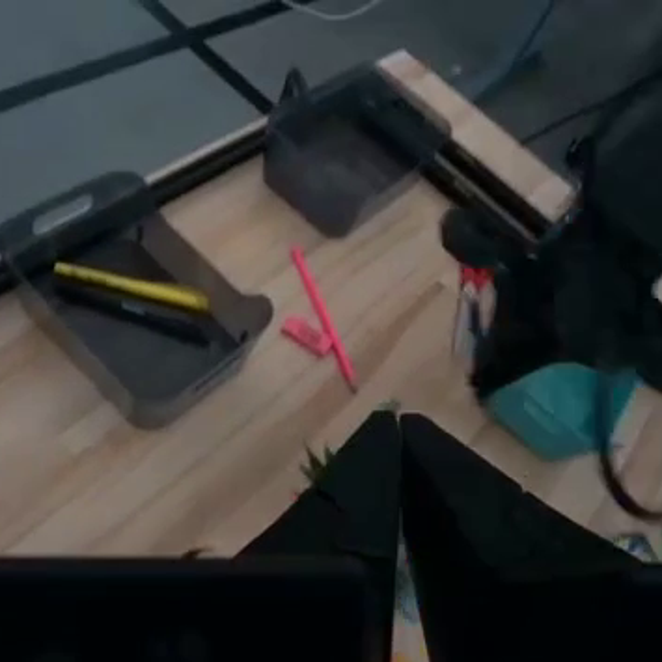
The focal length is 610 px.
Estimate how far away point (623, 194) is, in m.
0.279
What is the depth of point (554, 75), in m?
2.683
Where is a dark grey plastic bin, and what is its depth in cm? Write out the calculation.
Location: (97, 226)
Edge pixels: (65, 351), (180, 236)
Apparent span = sqrt((180 - 65)**2 + (351 - 236)**2) = 163 px
Actual span ~ 14.3 cm
Distance = focal length * actual span / apparent span = 610 * 14.3 / 163 = 53.5 cm
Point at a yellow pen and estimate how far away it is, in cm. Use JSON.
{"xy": [172, 295], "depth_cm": 55.6}
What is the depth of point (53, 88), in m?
1.728
